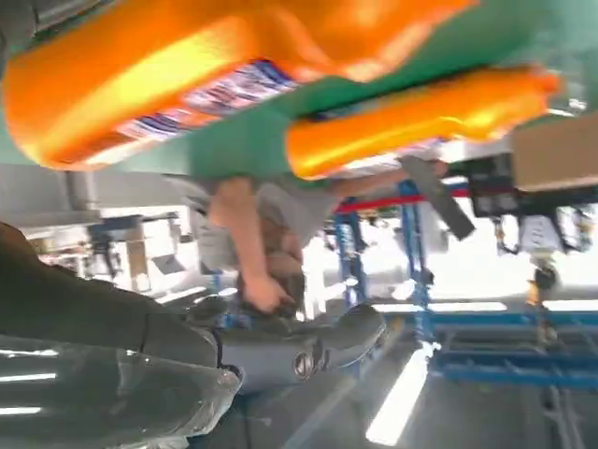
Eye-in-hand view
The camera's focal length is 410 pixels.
Q: How big is the depth gap between the spot at (527, 243) and the spot at (227, 37)? Measure in inches. Leave out the unit.
A: 118.6
Q: How big is the depth gap between the spot at (559, 363) and the spot at (222, 43)? Measure in inches. Leave out the unit.
A: 90.9
Q: How big is the depth gap between the spot at (145, 204) and the spot at (546, 74)? Measure in inches. Leave out the unit.
A: 42.9
Q: Could you estimate how far the spot at (105, 115) is from the camera? Measure in inches. Leave out the unit.
A: 7.9
